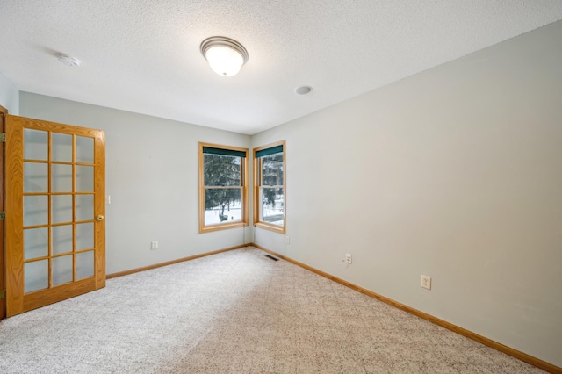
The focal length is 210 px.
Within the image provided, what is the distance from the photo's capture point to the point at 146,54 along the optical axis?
5.91ft

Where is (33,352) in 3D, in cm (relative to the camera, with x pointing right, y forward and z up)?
(-198, 167, -132)

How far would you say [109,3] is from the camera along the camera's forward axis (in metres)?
1.31

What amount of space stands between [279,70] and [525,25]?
186cm

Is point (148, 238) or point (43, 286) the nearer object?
point (43, 286)

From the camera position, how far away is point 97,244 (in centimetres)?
268

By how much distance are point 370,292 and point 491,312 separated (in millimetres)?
1063

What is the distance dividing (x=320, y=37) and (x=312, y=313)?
2.54m

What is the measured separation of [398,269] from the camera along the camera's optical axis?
7.48 ft

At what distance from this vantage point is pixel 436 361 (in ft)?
5.19

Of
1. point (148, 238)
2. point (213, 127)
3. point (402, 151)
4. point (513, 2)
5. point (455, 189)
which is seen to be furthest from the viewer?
point (213, 127)

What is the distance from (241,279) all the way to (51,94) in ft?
11.1

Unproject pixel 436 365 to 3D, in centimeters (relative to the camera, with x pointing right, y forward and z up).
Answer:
(115, 154, -132)

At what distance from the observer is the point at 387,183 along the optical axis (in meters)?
2.36

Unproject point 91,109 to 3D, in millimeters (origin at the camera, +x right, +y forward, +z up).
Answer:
(-2604, 2867, 1069)

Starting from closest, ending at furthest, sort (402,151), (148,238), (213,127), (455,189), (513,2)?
(513,2) → (455,189) → (402,151) → (148,238) → (213,127)

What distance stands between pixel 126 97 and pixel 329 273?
360 centimetres

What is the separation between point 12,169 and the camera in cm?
216

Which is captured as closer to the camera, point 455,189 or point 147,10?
point 147,10

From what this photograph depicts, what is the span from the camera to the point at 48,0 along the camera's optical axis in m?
1.29

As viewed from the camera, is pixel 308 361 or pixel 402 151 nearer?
pixel 308 361

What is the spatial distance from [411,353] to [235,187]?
3655mm

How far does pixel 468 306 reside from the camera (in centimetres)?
183
